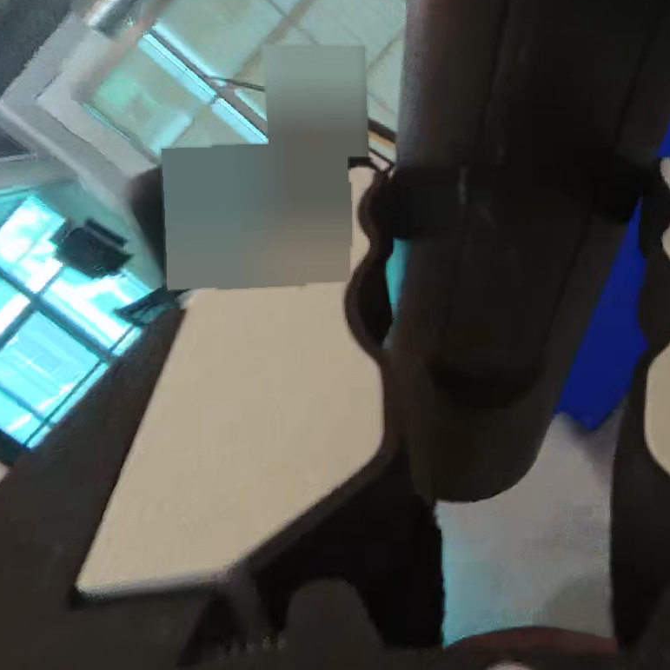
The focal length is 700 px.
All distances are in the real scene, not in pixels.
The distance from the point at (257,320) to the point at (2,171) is 205 inches.
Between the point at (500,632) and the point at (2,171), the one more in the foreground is the point at (500,632).
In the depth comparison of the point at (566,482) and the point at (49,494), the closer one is the point at (49,494).
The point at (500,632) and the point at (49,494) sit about 12 inches from each other.
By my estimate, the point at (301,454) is 3 inches from the camera.
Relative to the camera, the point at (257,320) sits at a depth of 4 inches.
